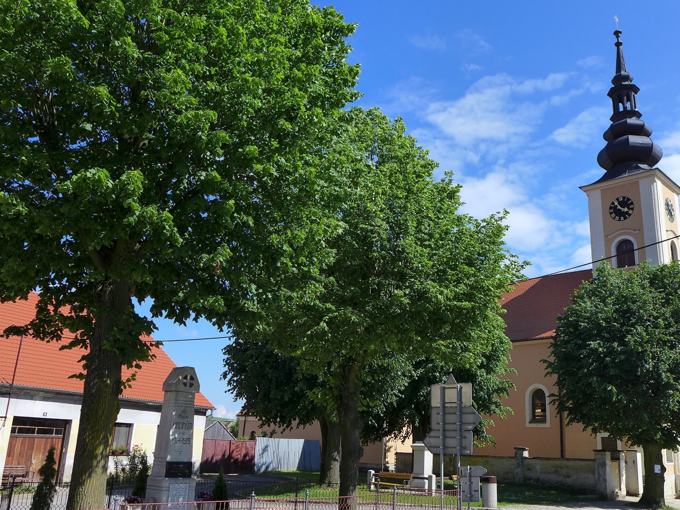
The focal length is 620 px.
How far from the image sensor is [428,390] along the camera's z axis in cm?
2623

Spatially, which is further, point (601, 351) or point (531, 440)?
point (531, 440)

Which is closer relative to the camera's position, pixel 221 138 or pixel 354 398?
pixel 221 138

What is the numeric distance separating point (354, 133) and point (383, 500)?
1278cm

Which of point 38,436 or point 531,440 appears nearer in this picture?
point 38,436

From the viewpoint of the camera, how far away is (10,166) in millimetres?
8813

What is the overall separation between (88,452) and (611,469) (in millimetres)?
21288

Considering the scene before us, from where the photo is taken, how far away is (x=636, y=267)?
26713mm

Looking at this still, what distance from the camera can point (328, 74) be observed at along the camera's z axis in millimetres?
11243

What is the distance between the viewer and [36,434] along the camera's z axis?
22.3 m

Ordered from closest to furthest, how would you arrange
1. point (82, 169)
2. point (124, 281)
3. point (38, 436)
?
point (82, 169) → point (124, 281) → point (38, 436)

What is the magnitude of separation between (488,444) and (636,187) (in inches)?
656

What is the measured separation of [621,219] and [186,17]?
31.2m

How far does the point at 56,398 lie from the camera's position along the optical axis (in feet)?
74.9

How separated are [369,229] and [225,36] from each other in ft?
16.3

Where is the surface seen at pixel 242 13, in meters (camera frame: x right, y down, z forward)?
(-1.56, -3.90, 10.30)

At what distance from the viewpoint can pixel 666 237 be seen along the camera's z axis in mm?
33404

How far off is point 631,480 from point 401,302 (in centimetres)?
1851

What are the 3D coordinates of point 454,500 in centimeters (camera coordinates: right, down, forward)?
(362, 778, 1948)

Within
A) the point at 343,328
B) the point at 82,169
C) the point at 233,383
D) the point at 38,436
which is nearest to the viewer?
the point at 82,169

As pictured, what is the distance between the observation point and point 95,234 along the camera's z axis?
359 inches

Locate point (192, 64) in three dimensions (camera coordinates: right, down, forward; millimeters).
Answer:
(-2155, -2813, 9477)

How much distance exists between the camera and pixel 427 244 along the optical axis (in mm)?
13251
